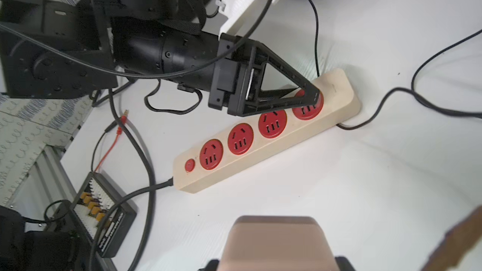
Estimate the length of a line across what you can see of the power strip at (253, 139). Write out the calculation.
True size ≈ 25.2 cm
Endpoints: (174, 182), (352, 88)
Size in the image = √((352 - 174)² + (182 - 88)²) = 201 px
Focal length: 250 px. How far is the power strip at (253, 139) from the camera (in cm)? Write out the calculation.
Distance = focal length × true size / size in the image = 250 × 25.2 / 201 = 31.3 cm
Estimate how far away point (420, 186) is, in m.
0.236
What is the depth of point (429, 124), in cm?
25.0
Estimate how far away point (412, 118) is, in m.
0.259
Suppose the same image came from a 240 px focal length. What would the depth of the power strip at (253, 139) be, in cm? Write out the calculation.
Distance = focal length × true size / size in the image = 240 × 25.2 / 201 = 30.1 cm
